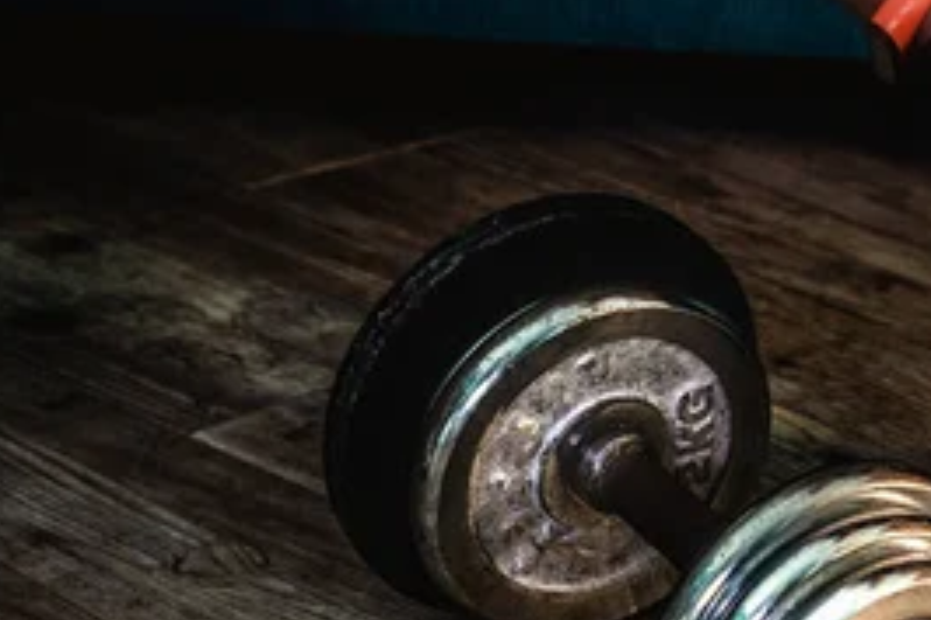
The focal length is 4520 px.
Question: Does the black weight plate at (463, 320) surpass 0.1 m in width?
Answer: yes

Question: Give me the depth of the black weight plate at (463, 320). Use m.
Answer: 1.58 m

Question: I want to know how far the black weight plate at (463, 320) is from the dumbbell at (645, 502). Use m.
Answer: 0.09 m

